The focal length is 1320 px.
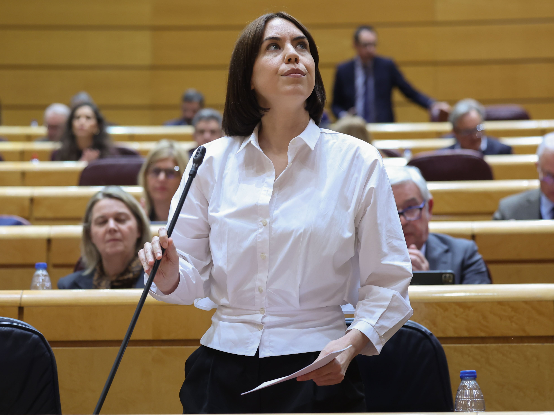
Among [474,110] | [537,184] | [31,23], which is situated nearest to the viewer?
[537,184]

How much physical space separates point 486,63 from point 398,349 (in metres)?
11.6

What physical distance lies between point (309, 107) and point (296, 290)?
0.47 m

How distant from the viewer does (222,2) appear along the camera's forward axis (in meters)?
14.2

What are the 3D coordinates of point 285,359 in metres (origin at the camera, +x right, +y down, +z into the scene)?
(0.01, 0.26, 2.29)

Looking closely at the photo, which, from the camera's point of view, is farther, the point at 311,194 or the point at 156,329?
the point at 156,329

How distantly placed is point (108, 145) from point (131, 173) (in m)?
1.98

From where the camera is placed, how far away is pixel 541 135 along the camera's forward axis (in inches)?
439

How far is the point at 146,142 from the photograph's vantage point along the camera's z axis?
37.6 feet

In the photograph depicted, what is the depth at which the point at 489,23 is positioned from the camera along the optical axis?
13.9m

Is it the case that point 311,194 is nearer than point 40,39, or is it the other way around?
point 311,194

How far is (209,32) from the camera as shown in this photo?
14362 millimetres

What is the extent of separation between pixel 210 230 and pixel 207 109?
737 centimetres

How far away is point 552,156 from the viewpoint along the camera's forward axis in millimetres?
6123

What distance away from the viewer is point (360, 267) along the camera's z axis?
235cm

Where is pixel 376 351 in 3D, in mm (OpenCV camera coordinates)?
(172, 249, 2285)

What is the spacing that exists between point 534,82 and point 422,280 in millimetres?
10571

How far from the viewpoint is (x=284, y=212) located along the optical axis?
235 centimetres

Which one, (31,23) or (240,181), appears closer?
(240,181)

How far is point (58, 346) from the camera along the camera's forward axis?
341 centimetres

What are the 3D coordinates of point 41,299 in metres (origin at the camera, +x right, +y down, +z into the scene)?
(-0.61, 0.24, 3.43)

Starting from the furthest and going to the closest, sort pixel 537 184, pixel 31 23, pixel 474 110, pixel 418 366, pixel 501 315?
pixel 31 23, pixel 474 110, pixel 537 184, pixel 501 315, pixel 418 366

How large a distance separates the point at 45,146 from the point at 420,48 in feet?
16.9
